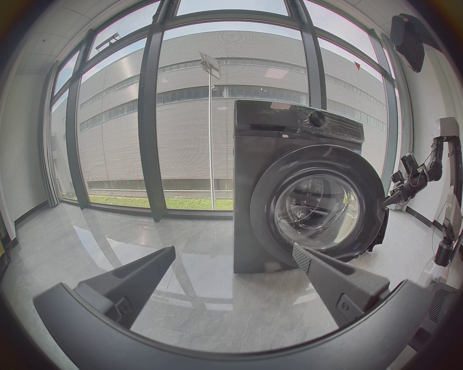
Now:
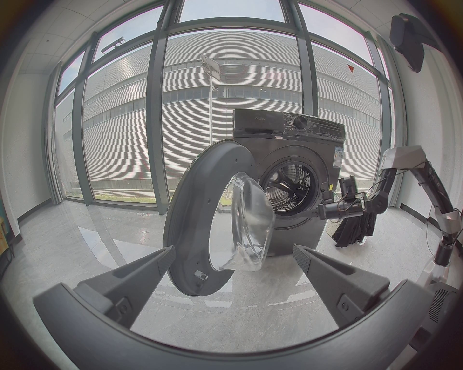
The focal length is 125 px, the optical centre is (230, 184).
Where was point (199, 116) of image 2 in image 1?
[197, 113]
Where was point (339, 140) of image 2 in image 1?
[358, 141]
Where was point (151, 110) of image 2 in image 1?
[144, 109]
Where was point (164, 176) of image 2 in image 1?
[159, 178]
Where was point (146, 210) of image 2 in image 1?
[141, 215]
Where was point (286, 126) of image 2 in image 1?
[301, 123]
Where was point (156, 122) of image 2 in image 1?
[150, 121]
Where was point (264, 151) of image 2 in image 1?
[274, 153]
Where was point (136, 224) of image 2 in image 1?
[130, 231]
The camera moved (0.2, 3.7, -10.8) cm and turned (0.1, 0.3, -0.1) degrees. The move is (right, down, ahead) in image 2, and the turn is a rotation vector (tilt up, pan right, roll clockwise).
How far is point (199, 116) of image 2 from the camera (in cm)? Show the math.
Match in image 1: (197, 113)
Lens distortion: too large to triangulate
Depth by eye ≈ 106.0 cm
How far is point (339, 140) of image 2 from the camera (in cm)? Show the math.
Match in image 1: (358, 141)
Lens distortion: too large to triangulate
Depth by eye ≈ 48.5 cm
